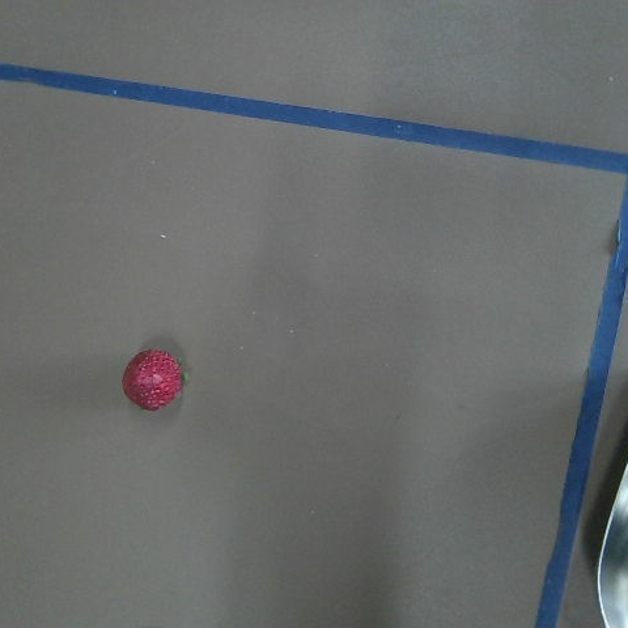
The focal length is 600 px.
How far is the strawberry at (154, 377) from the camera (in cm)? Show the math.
Actual size ≈ 2.9 cm
Edges: (132, 400), (173, 359)
Size in the image = √((173 − 132)² + (400 − 359)²) = 58 px
Distance from the camera = focal length × actual size ÷ size in the image = 600 × 2.9 ÷ 58 = 30.0 cm
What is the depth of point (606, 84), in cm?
30.5
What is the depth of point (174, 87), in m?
0.342
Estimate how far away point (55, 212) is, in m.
0.351
